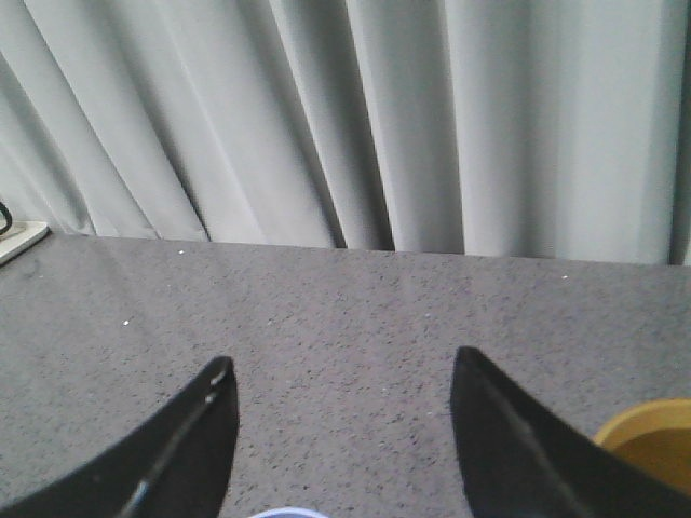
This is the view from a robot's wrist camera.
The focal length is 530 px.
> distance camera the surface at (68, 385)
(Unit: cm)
54.5 centimeters
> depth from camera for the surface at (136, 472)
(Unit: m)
0.070 meters
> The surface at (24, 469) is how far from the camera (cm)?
45.9 centimeters
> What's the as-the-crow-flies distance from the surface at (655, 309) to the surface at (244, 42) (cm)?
45.0 centimeters
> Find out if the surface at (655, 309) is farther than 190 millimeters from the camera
Yes
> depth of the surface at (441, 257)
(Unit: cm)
58.0 centimeters
